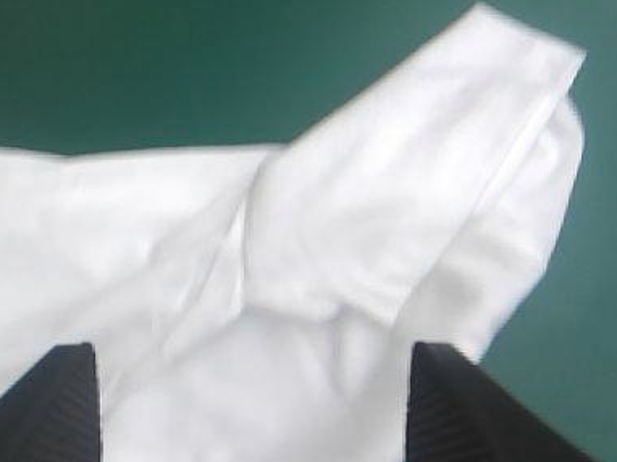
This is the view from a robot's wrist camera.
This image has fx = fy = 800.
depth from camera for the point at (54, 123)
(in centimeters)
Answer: It's roughly 37.5 cm from the lens.
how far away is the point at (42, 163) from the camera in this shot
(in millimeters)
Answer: Estimated at 361 mm.
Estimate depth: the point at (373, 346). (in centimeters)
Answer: Somewhere near 33.4 cm.
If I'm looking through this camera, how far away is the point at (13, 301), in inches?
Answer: It's about 13.5 in away.
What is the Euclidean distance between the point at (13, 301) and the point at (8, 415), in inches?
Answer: I get 10.5 in.
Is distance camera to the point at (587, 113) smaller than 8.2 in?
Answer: No
